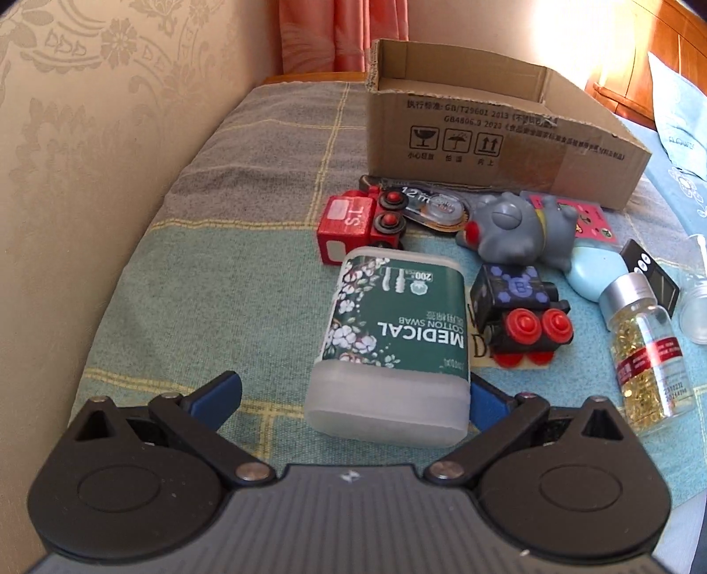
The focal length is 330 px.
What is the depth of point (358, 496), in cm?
5.3
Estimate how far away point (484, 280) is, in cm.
16.3
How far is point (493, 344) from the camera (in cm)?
15.4
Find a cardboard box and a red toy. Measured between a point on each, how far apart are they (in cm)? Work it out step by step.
Cardboard box: pixel (453, 114), depth ≈ 18.9 cm
Red toy: pixel (357, 218), depth ≈ 18.7 cm
Offset in the image plane ≈ 10.1 cm
Depth offset = 18.9 − 18.7 = 0.2 cm
Total distance = √(offset in the image plane² + depth offset²) = √(10.1² + 0.2²) = 10.1 cm
